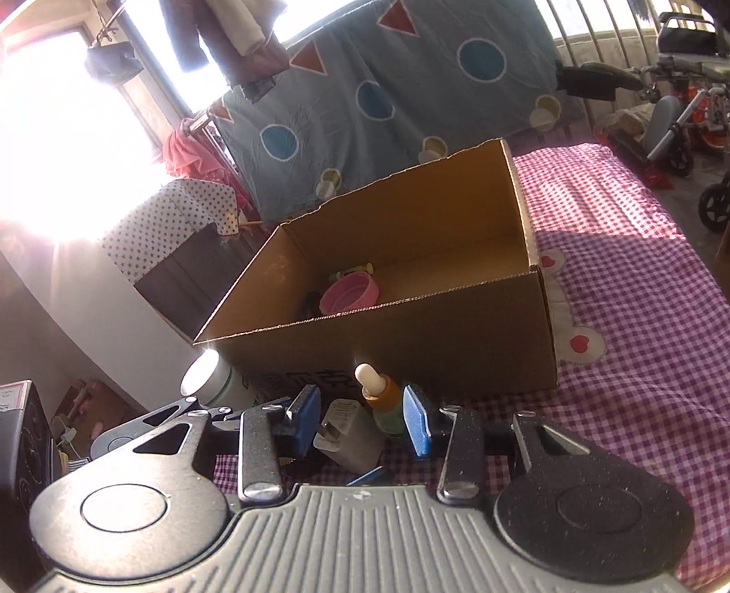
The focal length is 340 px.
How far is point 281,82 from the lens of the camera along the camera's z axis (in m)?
1.265

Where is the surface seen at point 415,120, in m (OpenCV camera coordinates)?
(0.226, -0.815, 1.286)

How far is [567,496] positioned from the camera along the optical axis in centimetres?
5.0

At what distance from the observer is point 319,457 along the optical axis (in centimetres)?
25.2

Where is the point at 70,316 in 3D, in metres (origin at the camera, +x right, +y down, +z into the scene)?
(-0.782, 0.014, 0.669)

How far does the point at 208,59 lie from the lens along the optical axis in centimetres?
82.3

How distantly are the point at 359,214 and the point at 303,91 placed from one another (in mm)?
1286

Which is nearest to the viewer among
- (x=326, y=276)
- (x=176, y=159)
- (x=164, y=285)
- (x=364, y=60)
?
(x=326, y=276)

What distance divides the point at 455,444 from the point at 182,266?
1235 millimetres

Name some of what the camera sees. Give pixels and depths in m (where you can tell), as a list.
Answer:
- pink bowl [350,293]
- box [411,346]: 0.202 m

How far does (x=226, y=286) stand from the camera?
4.219ft

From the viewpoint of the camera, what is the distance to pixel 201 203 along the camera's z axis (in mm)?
1237

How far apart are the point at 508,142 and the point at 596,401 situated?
142.9 cm

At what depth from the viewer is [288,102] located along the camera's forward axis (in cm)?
133.5

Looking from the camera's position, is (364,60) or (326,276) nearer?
(326,276)

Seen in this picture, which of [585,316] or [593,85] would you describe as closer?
[585,316]

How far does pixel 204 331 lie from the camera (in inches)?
11.86

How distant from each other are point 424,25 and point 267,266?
4.196ft
